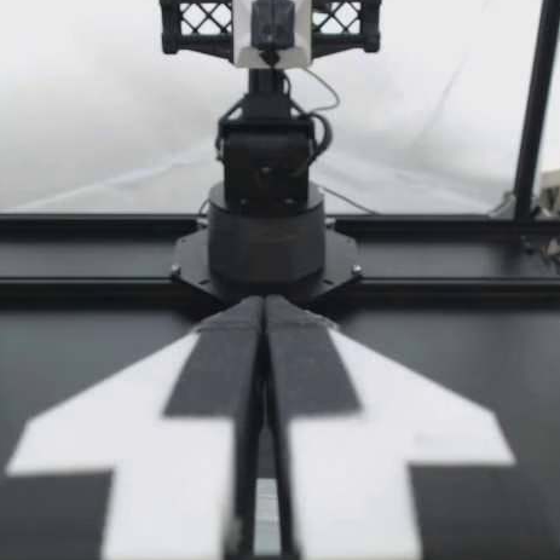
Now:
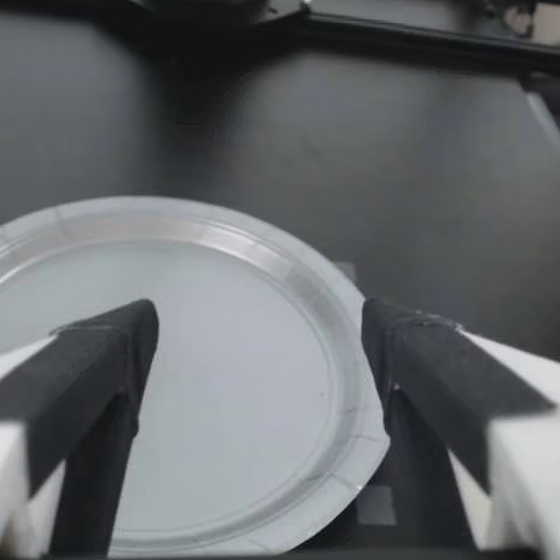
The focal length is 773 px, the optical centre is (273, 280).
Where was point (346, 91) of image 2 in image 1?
[404, 347]
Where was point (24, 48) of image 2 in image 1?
[116, 345]
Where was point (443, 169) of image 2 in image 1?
[505, 414]
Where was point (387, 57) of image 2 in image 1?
[438, 308]
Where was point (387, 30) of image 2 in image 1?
[435, 283]
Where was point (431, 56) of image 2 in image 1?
[478, 300]
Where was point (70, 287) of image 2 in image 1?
out of view
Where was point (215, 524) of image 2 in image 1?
out of view
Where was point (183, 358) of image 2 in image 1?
out of view
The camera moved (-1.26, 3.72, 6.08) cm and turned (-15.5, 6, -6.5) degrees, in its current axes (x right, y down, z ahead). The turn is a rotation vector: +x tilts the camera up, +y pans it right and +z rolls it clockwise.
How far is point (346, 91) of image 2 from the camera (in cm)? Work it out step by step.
Match in image 1: (404, 347)
Lens distortion: small
Without the rotation = (404, 347) rotated by (15.5, -6, 6.5) degrees = (326, 147)
Parallax in y = 147 - 91 = 56 px
Pixels from centre = 147 - 280 = -133 px
Depth = (focal length * move down - pixels from centre * move ahead) / parallax = (773 * 3.72 - (-133) * 6.08) / 56 = (2875.56 - (-808.64)) / 56 = 3684.2 / 56 = 65.8 cm
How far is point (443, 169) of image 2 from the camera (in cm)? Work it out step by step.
Match in image 1: (505, 414)
Lens distortion: small
Without the rotation = (505, 414) rotated by (15.5, -6, 6.5) degrees = (412, 223)
Parallax in y = 223 - 169 = 54 px
Pixels from centre = 223 - 280 = -57 px
Depth = (focal length * move down - pixels from centre * move ahead) / parallax = (773 * 3.72 - (-57) * 6.08) / 54 = (2875.56 - (-346.56)) / 54 = 3222.12 / 54 = 59.7 cm
